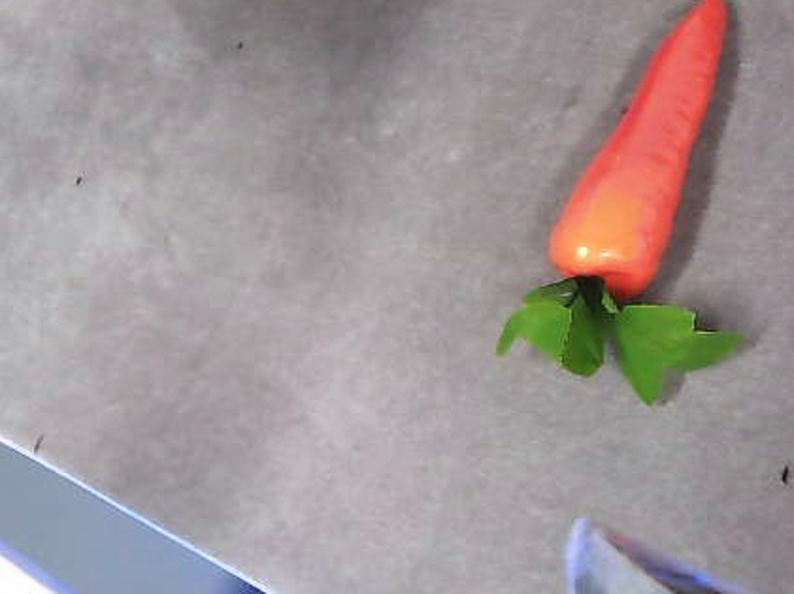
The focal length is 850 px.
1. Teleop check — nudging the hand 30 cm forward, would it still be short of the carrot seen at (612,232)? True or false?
false
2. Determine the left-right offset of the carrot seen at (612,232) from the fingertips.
Should be 0.126 m right.
